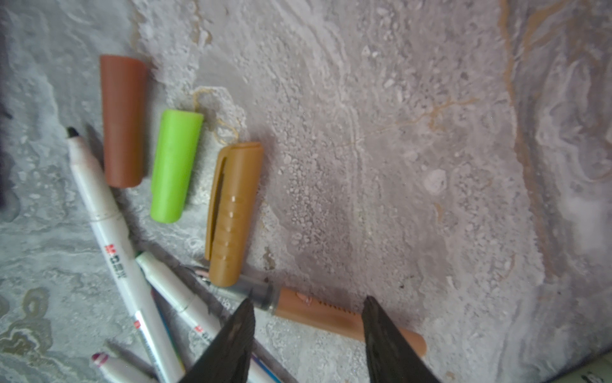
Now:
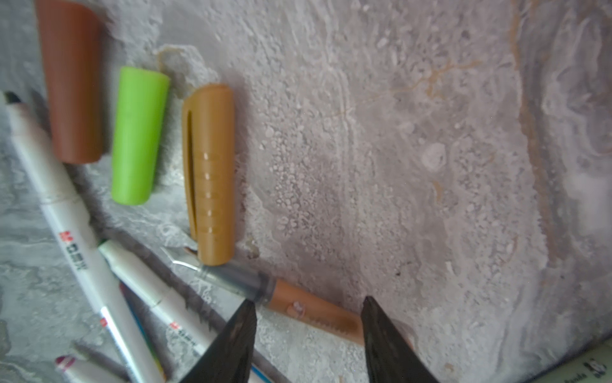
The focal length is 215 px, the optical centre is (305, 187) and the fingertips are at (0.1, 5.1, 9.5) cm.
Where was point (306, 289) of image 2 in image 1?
[316, 298]
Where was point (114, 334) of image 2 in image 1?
[146, 335]
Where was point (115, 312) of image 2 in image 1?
[147, 316]
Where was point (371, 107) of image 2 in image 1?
[379, 138]
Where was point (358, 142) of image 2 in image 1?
[366, 168]
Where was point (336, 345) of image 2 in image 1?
[343, 351]
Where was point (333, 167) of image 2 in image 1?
[343, 189]
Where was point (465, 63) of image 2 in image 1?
[464, 100]
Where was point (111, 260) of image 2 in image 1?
[146, 270]
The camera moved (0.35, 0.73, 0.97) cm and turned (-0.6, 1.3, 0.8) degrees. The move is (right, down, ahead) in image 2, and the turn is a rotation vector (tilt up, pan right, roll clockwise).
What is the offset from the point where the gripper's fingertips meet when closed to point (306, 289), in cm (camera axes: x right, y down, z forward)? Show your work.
In image 1: (316, 298)
Lens distortion: small
Corrected for the turn = (316, 298) rotated by (0.6, -1.3, -0.8) degrees = (313, 295)
Parallax in x = 313 - 306 = 7 px, too small to triangulate
Estimated depth: about 10.1 cm
Right of the camera: about 0.0 cm
Down from the camera: about 4.4 cm
Offset = (right, down, depth) - fingertips = (0.0, 4.4, 10.1) - (0.1, 5.1, 9.5) = (-0.1, -0.7, 0.6) cm
Between the fingers? maybe
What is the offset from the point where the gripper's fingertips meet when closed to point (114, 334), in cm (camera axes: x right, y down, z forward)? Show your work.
In image 1: (146, 335)
Lens distortion: small
Corrected for the turn = (146, 335) rotated by (0.6, -1.3, -0.8) degrees = (142, 336)
Parallax in x = 142 - 114 = 28 px
Pixels from centre = 142 - 305 = -163 px
Depth = (focal length * move right - pixels from centre * move ahead) / parallax = (215 * 0.35 - (-163) * 0.97) / 28 = (75.25 - (-158.11)) / 28 = 233.36 / 28 = 8.3 cm
Right of the camera: about -7.4 cm
Down from the camera: about 5.3 cm
Offset = (right, down, depth) - fingertips = (-7.4, 5.3, 8.3) - (0.1, 5.1, 9.5) = (-7.5, 0.2, -1.2) cm
Between the fingers? no
